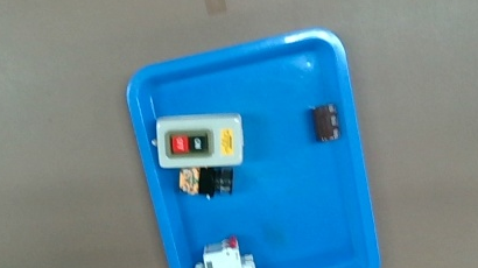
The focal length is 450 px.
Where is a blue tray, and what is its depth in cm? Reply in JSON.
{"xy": [297, 211], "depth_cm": 59.0}
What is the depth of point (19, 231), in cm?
60.1
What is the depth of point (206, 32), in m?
0.55
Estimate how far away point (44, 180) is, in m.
0.59
